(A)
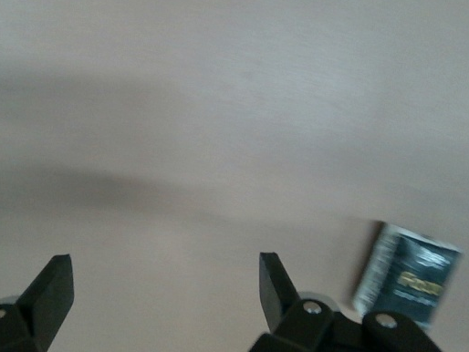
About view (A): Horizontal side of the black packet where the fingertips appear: left
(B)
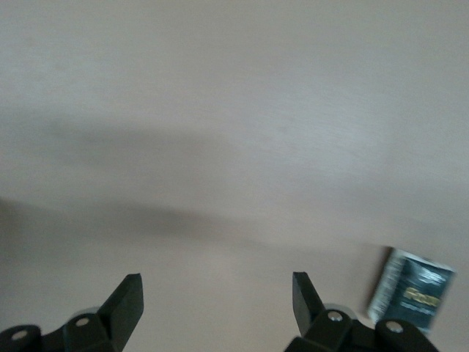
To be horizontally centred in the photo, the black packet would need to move left.
